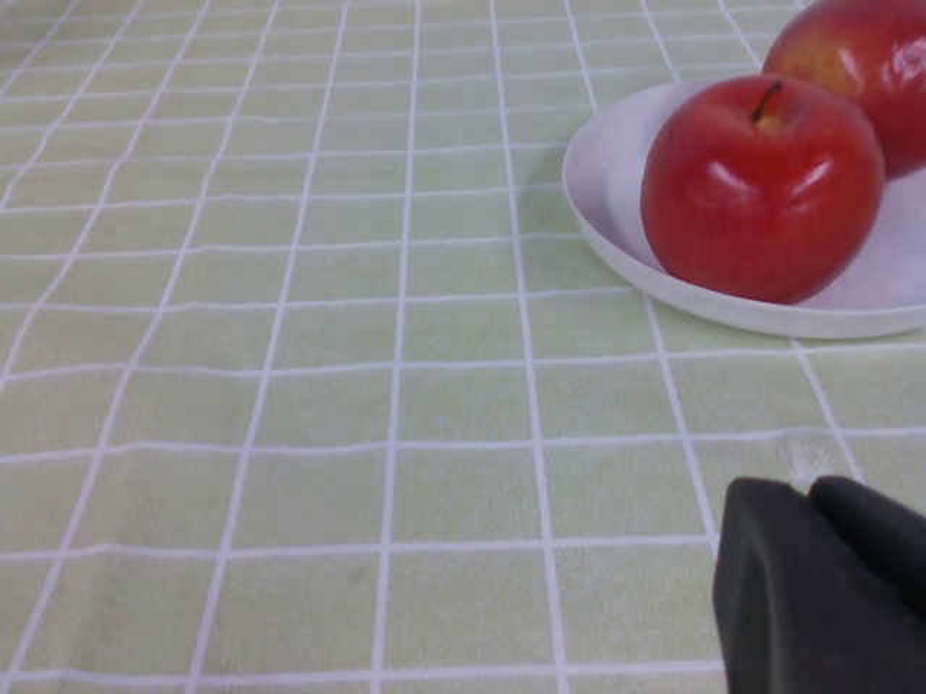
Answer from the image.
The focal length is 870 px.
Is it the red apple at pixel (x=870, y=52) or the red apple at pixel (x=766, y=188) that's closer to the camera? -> the red apple at pixel (x=766, y=188)
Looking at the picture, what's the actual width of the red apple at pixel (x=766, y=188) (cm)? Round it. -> 8 centimetres
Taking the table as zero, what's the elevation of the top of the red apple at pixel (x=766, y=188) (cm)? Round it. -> 8 centimetres
